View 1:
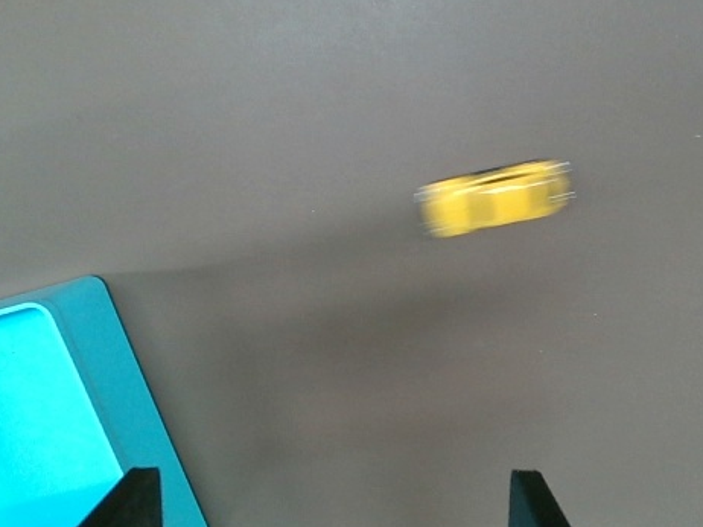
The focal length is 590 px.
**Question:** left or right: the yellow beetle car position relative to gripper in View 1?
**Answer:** right

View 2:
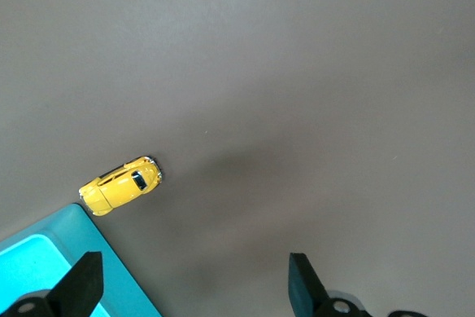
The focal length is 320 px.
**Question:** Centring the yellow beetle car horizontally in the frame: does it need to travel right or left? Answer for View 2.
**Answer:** right

